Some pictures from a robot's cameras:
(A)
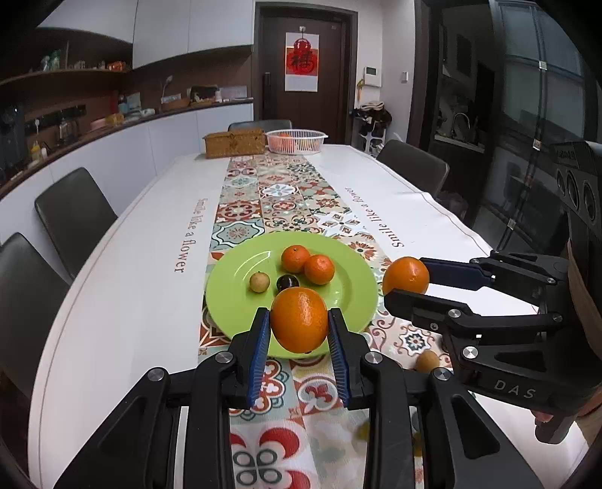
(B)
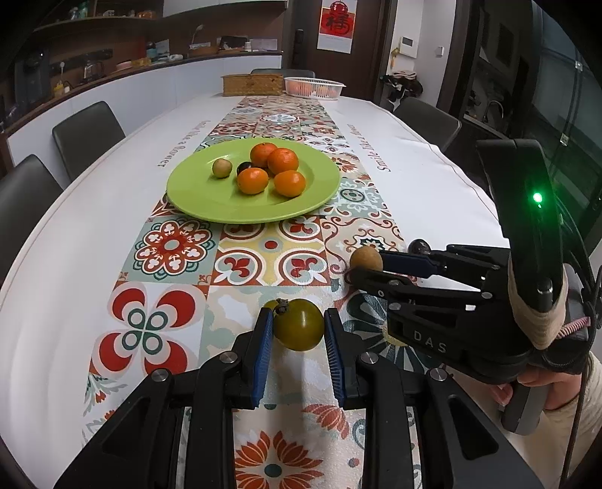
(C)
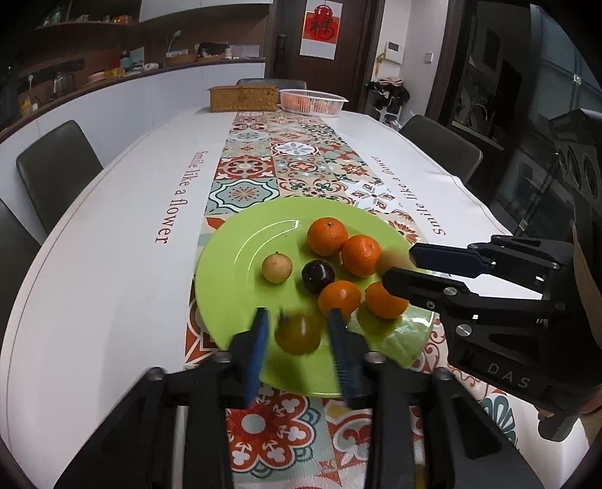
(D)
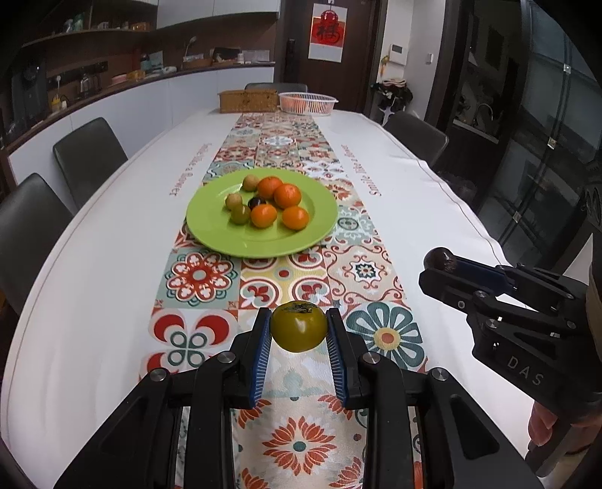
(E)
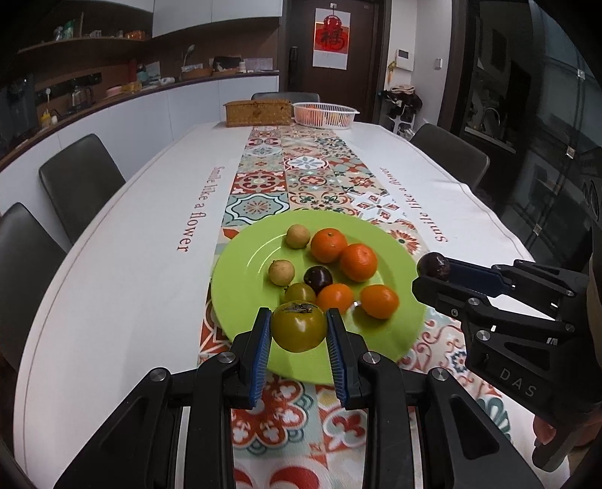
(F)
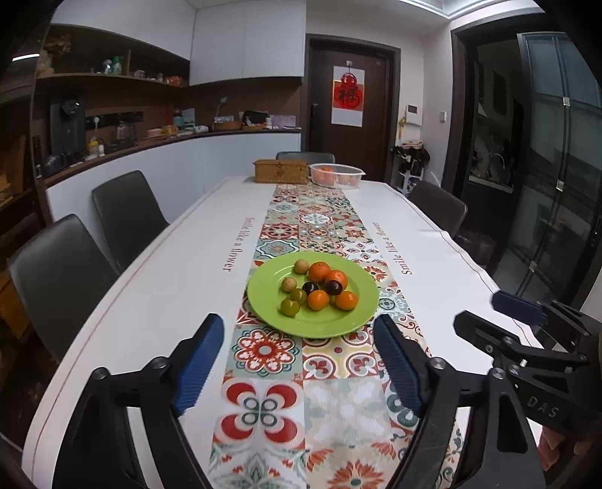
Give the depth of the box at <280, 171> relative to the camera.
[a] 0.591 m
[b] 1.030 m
b
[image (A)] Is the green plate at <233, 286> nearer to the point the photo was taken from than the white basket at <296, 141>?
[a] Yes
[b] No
a
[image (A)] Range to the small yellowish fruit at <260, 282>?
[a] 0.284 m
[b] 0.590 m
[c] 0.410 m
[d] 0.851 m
a
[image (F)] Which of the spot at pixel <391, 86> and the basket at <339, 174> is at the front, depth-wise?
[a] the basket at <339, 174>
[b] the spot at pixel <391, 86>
a
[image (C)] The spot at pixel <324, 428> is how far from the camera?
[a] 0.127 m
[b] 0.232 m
a
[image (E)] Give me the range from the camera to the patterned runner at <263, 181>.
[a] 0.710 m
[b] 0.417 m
b
